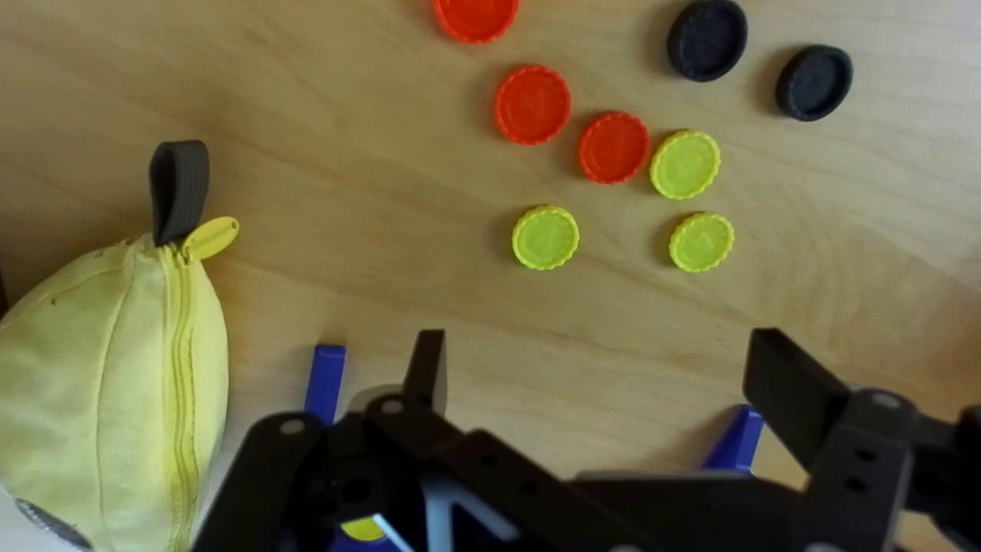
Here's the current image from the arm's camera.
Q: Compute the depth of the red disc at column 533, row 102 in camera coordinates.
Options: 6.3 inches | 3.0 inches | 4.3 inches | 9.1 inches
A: 9.1 inches
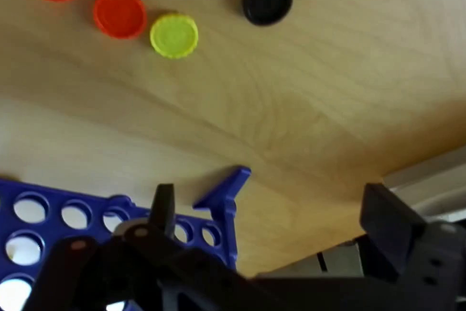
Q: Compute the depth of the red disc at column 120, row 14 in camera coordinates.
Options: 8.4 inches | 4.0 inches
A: 8.4 inches
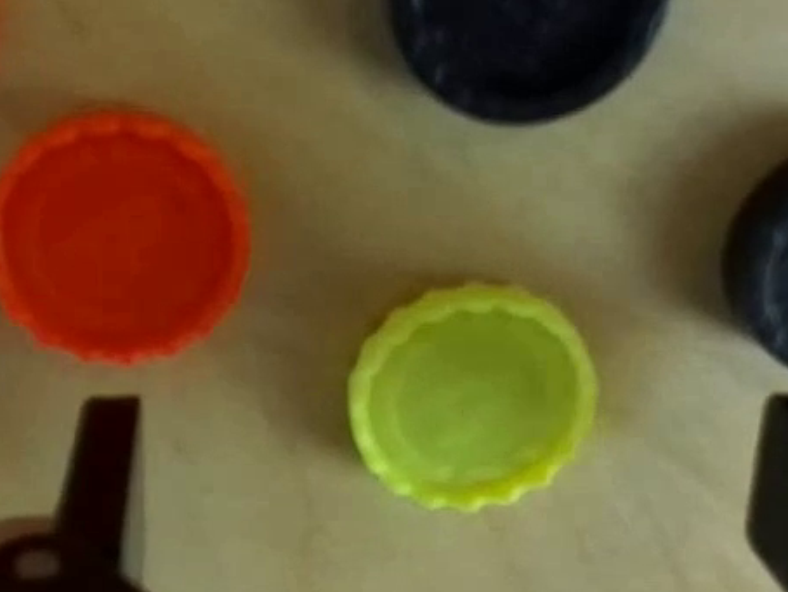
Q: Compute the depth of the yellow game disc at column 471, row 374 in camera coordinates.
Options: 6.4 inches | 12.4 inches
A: 6.4 inches
